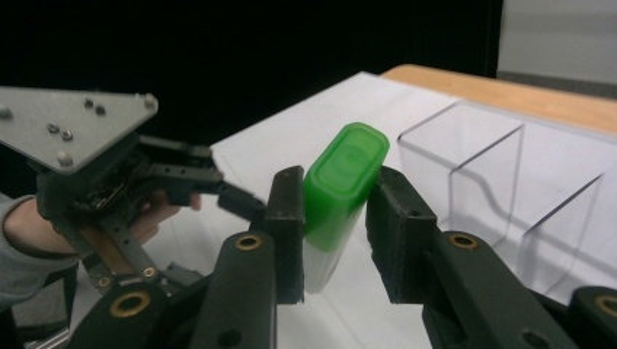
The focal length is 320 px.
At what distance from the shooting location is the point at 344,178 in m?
0.089

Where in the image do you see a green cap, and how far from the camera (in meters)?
[342, 186], 0.088 meters

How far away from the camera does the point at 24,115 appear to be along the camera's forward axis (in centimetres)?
15.5

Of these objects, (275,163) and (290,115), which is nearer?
(275,163)

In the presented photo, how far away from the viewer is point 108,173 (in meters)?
0.193

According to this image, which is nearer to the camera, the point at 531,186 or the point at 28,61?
the point at 531,186

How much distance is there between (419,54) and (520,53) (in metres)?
0.661

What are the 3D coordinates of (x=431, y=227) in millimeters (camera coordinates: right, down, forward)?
(29, 13, 74)

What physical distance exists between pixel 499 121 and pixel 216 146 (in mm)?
407

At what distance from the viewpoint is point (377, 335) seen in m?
0.205

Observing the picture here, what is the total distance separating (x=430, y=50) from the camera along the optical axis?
4.388 ft

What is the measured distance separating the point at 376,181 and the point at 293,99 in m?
1.046

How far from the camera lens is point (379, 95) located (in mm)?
498

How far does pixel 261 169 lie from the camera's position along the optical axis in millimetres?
416

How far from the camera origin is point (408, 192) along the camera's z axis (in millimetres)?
86

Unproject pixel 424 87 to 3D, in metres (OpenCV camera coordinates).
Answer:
(0.191, -0.142, 0.519)

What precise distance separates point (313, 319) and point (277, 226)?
0.179m

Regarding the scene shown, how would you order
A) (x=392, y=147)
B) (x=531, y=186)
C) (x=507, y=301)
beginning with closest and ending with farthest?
(x=507, y=301)
(x=531, y=186)
(x=392, y=147)

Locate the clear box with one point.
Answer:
(502, 189)
